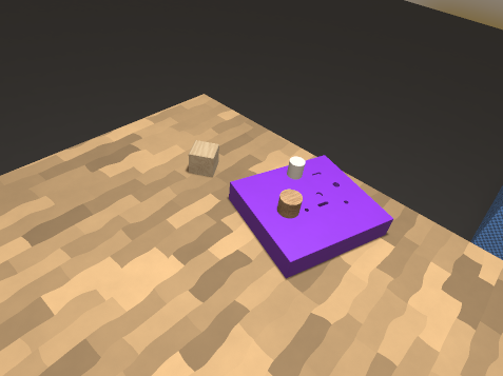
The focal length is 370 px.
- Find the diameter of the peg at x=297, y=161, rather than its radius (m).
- ~0.028 m
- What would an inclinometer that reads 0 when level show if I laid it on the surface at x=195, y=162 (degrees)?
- ~90°
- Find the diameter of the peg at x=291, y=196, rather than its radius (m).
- ~0.037 m
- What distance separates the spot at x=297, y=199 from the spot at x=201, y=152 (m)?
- ~0.214 m
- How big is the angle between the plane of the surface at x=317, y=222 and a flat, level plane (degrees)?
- ~0°
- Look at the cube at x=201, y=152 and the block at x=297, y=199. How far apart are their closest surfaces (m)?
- ~0.065 m
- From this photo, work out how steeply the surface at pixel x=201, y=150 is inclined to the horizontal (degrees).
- ~1°
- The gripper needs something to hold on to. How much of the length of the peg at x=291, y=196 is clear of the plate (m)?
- ~0.030 m
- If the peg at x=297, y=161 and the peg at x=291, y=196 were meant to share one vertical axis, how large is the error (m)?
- ~0.096 m
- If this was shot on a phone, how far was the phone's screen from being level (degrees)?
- ~49°
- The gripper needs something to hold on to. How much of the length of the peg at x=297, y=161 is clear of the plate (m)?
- ~0.030 m
